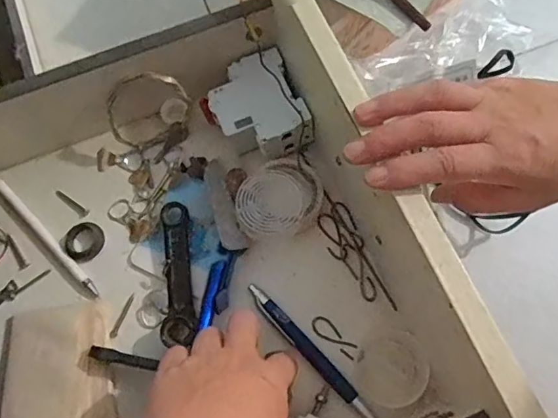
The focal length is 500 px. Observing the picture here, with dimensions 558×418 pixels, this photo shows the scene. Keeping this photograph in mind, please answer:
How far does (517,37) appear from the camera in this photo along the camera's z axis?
22.68 inches

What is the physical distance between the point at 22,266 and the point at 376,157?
0.289m

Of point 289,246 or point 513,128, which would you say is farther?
point 289,246

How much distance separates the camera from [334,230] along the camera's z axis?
0.390 meters

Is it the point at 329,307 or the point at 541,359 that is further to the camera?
the point at 541,359

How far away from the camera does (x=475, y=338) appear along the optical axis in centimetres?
25.0

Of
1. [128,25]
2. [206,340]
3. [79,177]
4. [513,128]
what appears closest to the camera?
[513,128]

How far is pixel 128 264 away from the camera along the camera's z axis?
38.9cm

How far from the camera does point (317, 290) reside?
376 mm

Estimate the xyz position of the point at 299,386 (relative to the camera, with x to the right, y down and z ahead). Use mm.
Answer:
(15, 127, 355)

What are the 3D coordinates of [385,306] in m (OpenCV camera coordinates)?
(0.079, 0.073, 0.368)

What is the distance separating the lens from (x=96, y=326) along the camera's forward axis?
367mm

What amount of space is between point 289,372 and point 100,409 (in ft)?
0.468

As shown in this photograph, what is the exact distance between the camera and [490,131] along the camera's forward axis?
0.904ft

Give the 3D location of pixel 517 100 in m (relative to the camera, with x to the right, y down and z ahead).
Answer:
(0.137, -0.062, 0.286)

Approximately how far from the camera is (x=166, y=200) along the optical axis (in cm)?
40.3

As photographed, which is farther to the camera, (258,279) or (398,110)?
(258,279)

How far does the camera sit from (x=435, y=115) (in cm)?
27.5

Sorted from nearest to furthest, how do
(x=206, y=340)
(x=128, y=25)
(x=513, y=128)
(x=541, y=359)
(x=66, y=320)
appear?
(x=513, y=128) < (x=206, y=340) < (x=66, y=320) < (x=541, y=359) < (x=128, y=25)

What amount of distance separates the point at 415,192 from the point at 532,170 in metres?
0.065

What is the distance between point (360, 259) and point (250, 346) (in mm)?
119

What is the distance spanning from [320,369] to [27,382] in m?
0.205

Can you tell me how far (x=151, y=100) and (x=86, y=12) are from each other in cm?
28.8
